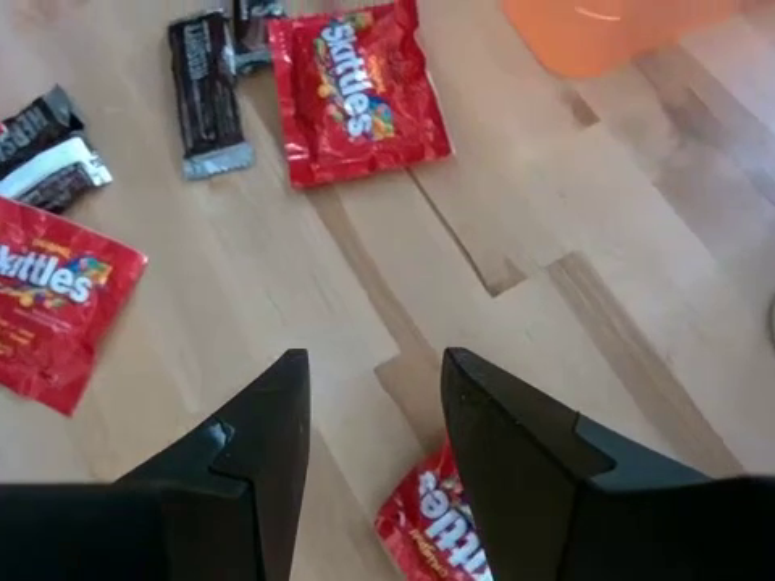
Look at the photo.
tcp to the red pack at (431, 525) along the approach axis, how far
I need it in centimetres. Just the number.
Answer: 4.7
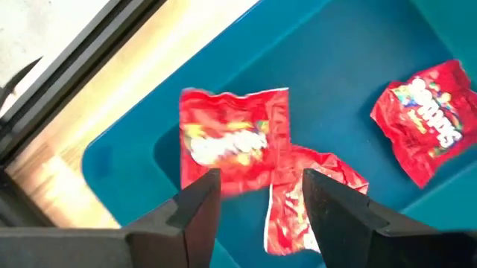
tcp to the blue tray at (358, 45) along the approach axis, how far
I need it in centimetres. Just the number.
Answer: 9.7
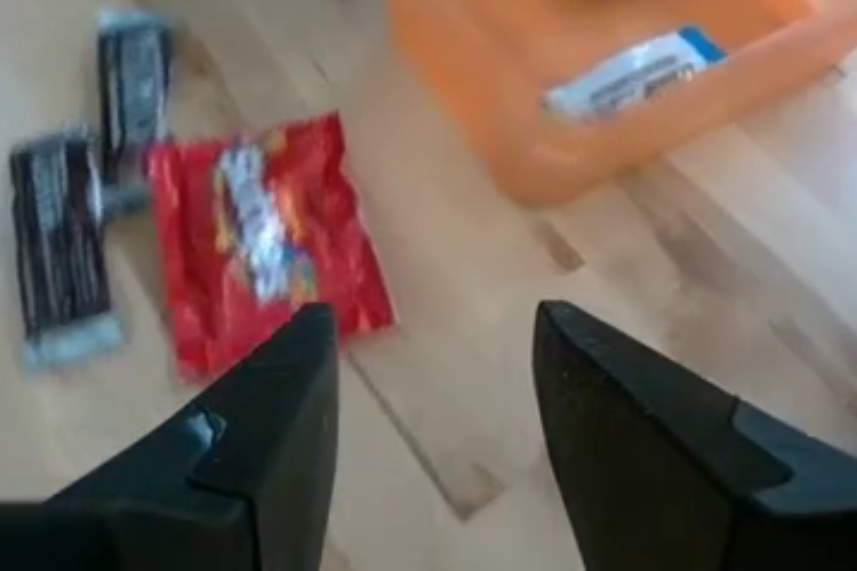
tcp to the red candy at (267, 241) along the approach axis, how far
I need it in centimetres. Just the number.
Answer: 14.2
